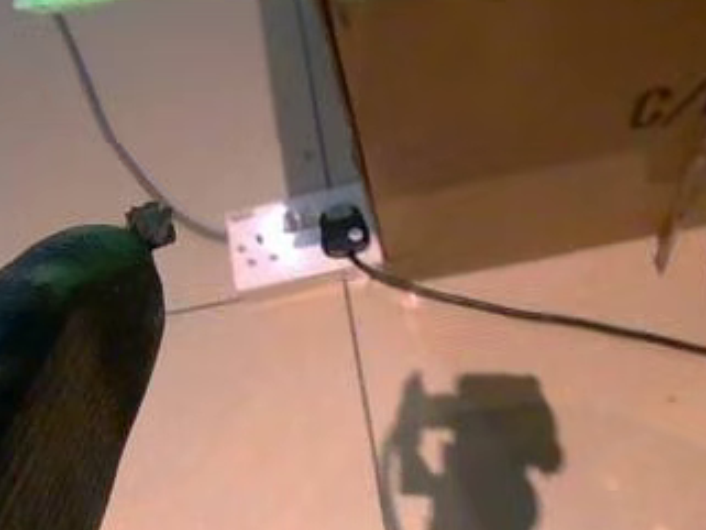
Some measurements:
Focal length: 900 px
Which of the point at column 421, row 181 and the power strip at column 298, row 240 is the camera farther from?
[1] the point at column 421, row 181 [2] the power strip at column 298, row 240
2
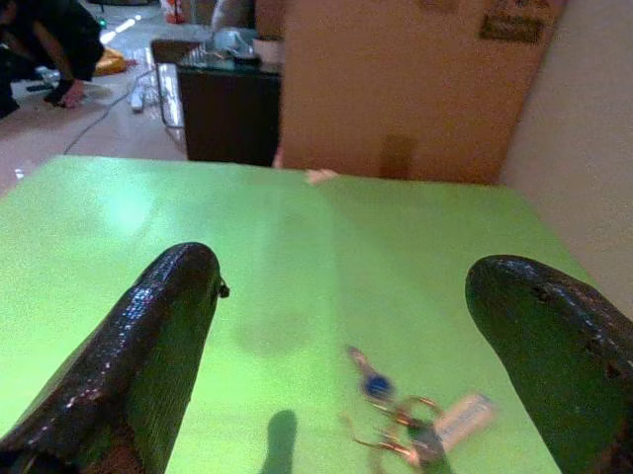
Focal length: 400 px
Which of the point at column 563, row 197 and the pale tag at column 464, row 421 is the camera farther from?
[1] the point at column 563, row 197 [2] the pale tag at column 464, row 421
1
